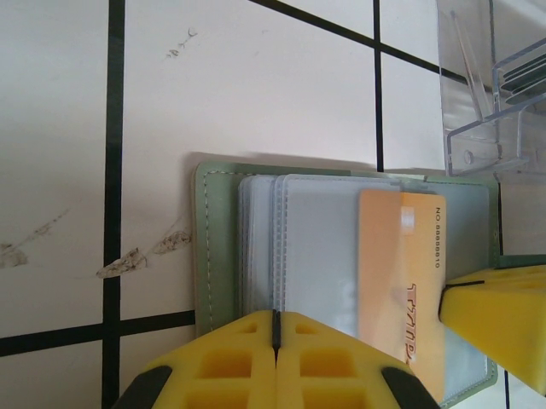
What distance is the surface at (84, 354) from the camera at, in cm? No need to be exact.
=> 8
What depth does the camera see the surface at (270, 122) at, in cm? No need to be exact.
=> 11
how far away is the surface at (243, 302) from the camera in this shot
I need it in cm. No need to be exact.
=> 9
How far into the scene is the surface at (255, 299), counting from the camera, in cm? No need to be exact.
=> 9
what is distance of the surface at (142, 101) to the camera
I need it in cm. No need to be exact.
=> 9
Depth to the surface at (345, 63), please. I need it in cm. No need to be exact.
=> 13
